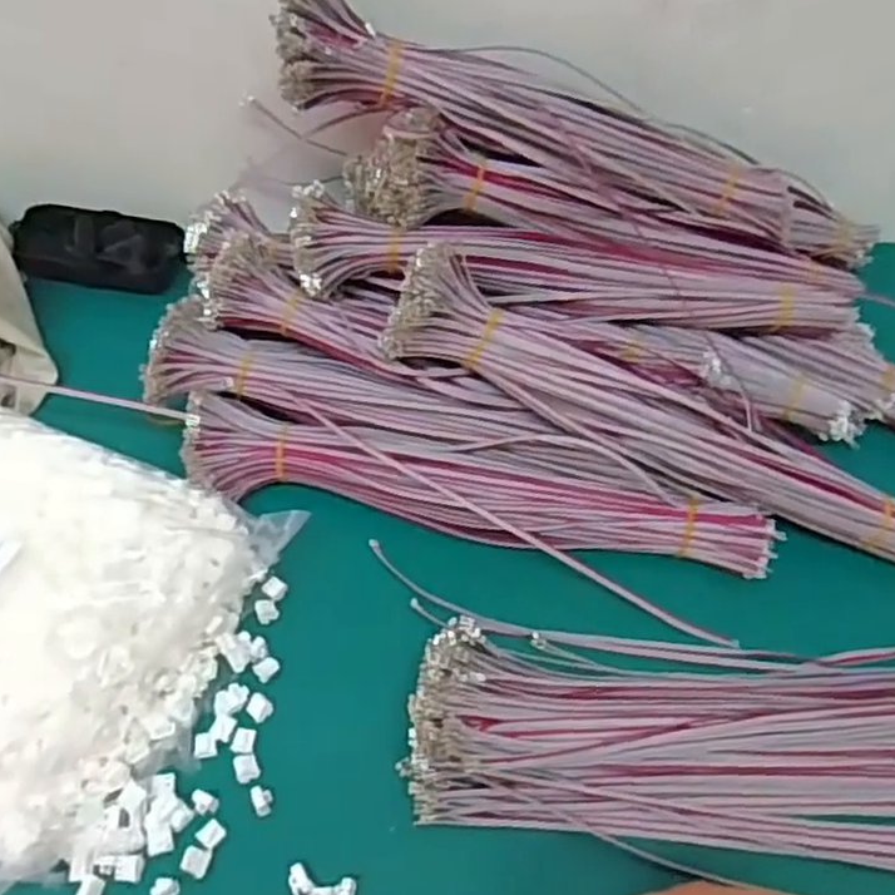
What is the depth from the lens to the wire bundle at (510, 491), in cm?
42.6
